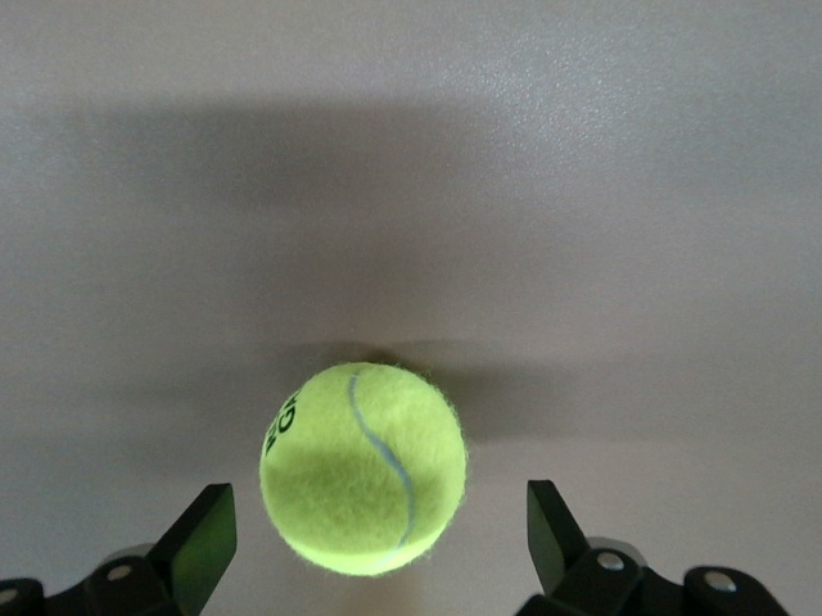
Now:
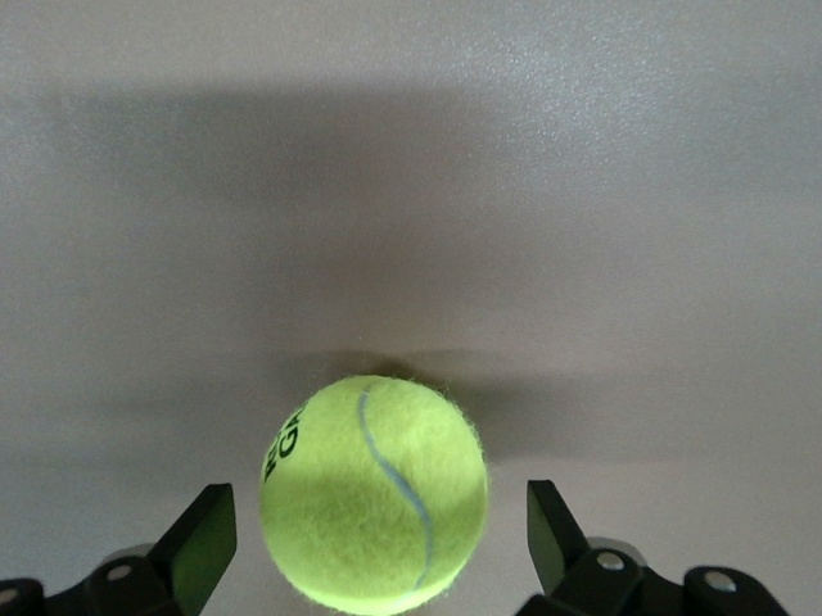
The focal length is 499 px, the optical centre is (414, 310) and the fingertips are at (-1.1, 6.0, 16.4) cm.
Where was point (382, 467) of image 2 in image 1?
[369, 438]
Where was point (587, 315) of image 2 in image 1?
[558, 307]
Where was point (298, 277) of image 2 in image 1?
[295, 275]
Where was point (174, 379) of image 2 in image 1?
[182, 368]
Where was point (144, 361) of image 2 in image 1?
[155, 352]
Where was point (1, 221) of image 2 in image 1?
[29, 225]
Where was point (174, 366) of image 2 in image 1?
[182, 356]
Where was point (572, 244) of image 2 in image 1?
[541, 243]
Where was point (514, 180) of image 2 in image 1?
[488, 186]
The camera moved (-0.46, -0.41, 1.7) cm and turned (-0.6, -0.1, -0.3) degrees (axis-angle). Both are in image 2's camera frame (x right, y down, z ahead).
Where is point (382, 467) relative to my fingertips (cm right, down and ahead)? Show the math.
In image 1: (369, 438)
Lens distortion: small
Without the rotation = (369, 438) rotated by (0.6, 0.1, 0.3) degrees = (369, 432)
Shift in y = 432 − 467 = -35 px
Pixels from centre = 432 − 310 = 122 px
Depth = (focal length × move down − pixels from centre × move ahead) ÷ shift = (499 × (-0.41) − 122 × 1.7) ÷ (-35) = (-204.59 − 207.4) ÷ (-35) = -411.99 ÷ (-35) = 11.8 cm
Right of the camera = (x − centre x) × depth ÷ focal length = (382 − 414) × 11.8 ÷ 499 = -0.8 cm
Down from the camera = (y − centre y) × depth ÷ focal length = (467 − 310) × 11.8 ÷ 499 = 3.7 cm
From the fingertips = (right, down, depth) − fingertips = (-0.8, 3.7, 11.8) − (-1.1, 6.0, 16.4) = (0.3, -2.3, -4.6) cm
Between the fingers? no
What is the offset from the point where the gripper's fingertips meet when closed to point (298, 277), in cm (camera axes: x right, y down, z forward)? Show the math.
In image 1: (295, 275)
Lens distortion: small
Without the rotation = (295, 275) rotated by (0.6, 0.1, 0.3) degrees = (296, 269)
Shift in y = 269 − 277 = -8 px, too small to triangulate
Depth ≈ 15.7 cm
Right of the camera = (x − centre x) × depth ÷ focal length = (298 − 414) × 15.7 ÷ 499 = -3.6 cm
Down from the camera = (y − centre y) × depth ÷ focal length = (277 − 310) × 15.7 ÷ 499 = -1.0 cm
From the fingertips = (right, down, depth) − fingertips = (-3.6, -1.0, 15.7) − (-1.1, 6.0, 16.4) = (-2.5, -7.0, -0.7) cm
Between the fingers? no
